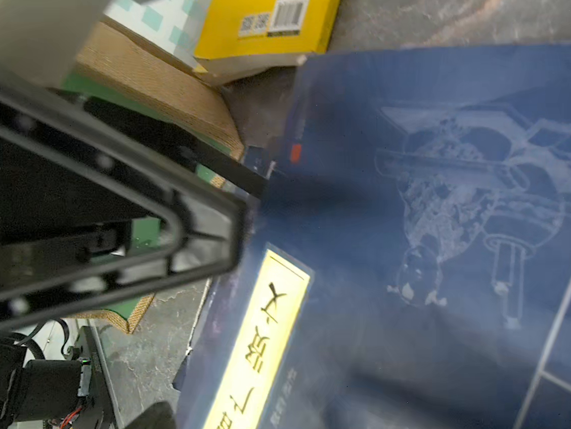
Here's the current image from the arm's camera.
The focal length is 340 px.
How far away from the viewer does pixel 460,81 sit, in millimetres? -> 92 millimetres
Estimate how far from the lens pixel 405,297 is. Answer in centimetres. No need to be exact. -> 9 centimetres
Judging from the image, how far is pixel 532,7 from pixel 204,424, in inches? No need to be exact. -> 9 inches
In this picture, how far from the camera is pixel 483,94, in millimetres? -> 85 millimetres
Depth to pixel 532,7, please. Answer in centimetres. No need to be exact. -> 15 centimetres
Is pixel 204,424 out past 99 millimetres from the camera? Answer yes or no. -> yes
